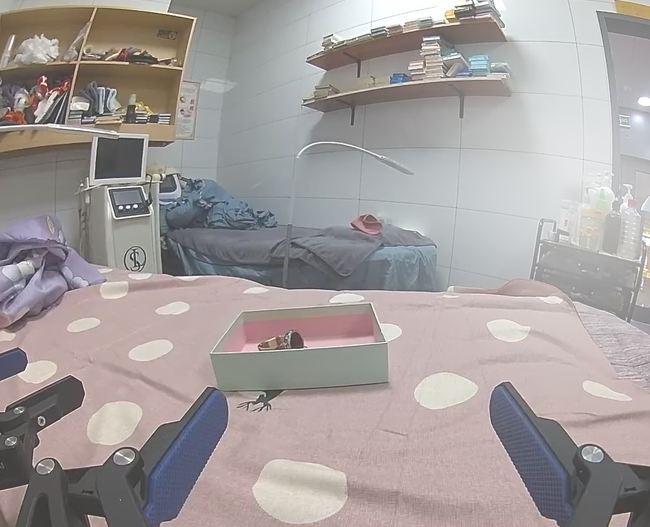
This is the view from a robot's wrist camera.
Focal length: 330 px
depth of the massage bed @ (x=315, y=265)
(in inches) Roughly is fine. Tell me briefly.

I'd say 45 inches.

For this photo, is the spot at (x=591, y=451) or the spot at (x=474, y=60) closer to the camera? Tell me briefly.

That's the spot at (x=591, y=451).

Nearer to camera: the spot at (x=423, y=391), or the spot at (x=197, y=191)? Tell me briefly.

The spot at (x=423, y=391).

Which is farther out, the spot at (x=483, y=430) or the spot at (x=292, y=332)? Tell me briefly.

The spot at (x=292, y=332) is the more distant one.

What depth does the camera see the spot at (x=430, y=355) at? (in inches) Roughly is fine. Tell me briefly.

Close to 15 inches.

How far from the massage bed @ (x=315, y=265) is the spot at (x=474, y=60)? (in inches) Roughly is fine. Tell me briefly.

They're about 45 inches apart.

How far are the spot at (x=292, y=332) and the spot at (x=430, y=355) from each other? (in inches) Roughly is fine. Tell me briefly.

roughly 7 inches

